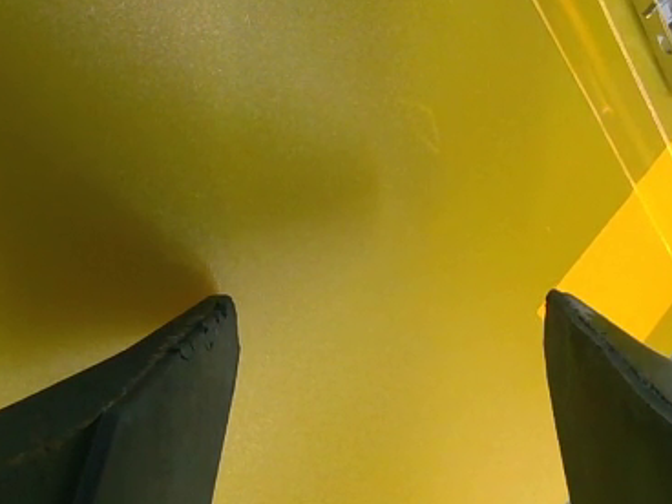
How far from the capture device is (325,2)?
139 millimetres

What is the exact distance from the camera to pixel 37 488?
0.071m

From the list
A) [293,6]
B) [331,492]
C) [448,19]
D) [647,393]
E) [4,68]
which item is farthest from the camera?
[331,492]

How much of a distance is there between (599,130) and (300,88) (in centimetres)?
10.1

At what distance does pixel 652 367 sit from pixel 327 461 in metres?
0.120

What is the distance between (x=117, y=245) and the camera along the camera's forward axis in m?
0.139

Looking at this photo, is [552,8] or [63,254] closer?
[63,254]

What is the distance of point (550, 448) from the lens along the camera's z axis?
268mm

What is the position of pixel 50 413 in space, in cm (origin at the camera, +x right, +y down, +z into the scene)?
(-3.4, 1.9, 8.9)

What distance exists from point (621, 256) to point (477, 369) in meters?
0.066

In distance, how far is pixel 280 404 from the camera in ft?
0.594

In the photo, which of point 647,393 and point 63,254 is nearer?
point 647,393

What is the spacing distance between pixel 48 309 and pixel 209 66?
0.055 metres

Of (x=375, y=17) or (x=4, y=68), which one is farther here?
(x=375, y=17)

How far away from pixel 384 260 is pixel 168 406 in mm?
82

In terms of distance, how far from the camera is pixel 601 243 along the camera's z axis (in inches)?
8.91

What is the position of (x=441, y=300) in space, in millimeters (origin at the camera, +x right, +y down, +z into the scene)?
(29, 13, 196)

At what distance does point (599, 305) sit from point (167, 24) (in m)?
0.178

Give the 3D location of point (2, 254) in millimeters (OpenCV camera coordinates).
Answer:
(-58, 0, 129)

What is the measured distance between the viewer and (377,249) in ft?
0.575

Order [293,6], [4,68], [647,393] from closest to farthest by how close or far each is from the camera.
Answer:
[647,393], [4,68], [293,6]

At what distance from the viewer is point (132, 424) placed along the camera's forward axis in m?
0.094

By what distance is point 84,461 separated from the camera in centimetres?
8.1
